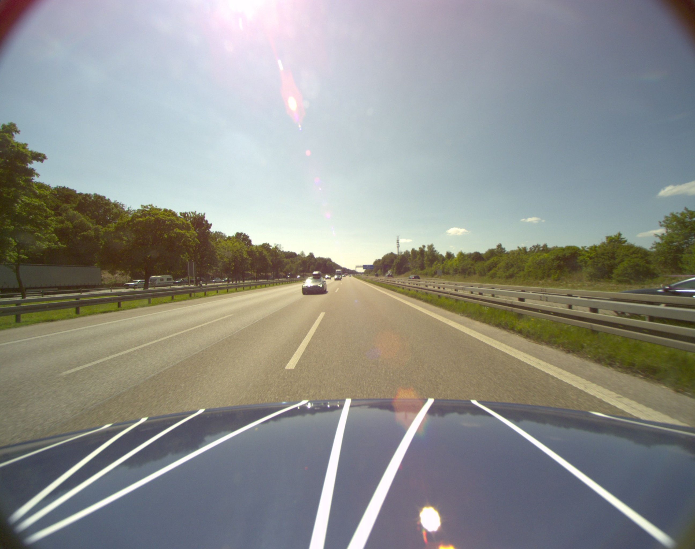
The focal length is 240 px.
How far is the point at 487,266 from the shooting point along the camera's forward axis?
57584mm

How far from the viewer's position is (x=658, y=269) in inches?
1041

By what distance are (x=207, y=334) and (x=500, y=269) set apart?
193 feet

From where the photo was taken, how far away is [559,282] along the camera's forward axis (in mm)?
35654

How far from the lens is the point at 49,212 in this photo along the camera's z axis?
1612 centimetres

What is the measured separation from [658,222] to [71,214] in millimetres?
83497

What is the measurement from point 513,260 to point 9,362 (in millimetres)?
61937

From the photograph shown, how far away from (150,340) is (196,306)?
28.7 ft

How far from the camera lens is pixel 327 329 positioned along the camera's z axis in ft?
24.7

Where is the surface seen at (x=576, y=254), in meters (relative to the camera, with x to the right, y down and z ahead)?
(34.27, -3.39, 36.67)

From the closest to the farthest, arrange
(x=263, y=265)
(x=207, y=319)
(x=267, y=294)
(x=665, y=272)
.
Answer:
1. (x=207, y=319)
2. (x=267, y=294)
3. (x=665, y=272)
4. (x=263, y=265)

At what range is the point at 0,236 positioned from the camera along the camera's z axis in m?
13.7

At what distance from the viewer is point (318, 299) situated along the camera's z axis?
16.3 m

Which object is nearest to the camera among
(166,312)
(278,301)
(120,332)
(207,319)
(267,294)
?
(120,332)

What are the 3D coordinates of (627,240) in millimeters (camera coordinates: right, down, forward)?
(36342, -4846, 31850)

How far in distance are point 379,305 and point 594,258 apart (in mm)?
36458

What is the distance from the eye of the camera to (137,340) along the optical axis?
682 cm

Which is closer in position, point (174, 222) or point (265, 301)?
point (265, 301)

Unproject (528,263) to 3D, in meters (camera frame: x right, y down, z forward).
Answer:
(32.97, -2.42, 44.83)

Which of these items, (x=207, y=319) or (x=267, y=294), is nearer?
(x=207, y=319)

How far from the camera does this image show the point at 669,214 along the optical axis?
25025mm

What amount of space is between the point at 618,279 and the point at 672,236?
5.83 m

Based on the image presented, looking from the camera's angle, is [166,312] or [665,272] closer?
[166,312]
